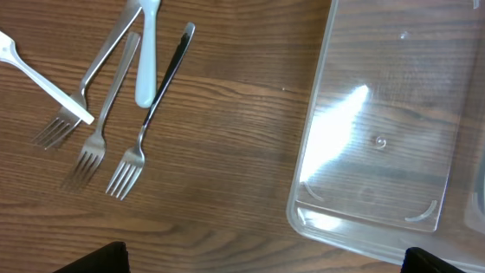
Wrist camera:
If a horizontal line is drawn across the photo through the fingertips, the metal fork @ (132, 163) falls above it.
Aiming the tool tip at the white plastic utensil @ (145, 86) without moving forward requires 129mm to the left and 8mm up.
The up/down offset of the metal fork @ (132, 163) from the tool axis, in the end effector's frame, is 67mm down.
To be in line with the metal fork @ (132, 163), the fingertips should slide 144mm to the left.
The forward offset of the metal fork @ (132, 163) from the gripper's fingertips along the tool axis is 196mm.
